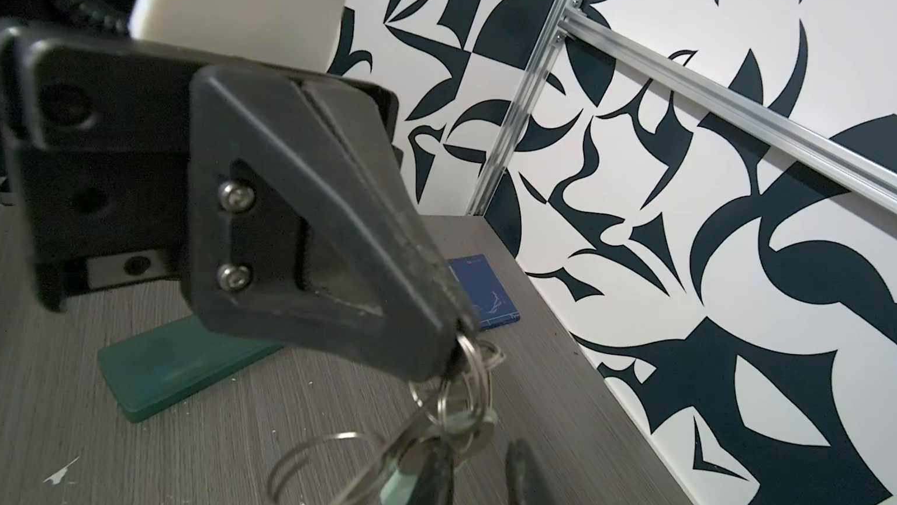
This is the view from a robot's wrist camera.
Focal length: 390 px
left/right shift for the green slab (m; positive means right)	-0.300
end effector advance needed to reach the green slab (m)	0.214
